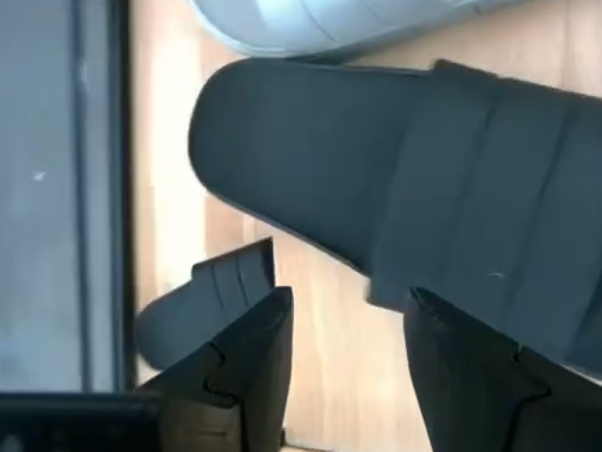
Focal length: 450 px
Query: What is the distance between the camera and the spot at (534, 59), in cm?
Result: 18.5 cm
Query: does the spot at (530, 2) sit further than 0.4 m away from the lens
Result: no
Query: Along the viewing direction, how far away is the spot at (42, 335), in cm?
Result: 213.9 cm
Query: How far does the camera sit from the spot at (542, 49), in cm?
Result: 18.4 cm
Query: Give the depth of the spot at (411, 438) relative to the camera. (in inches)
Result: 8.2 in
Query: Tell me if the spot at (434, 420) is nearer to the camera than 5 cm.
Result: no
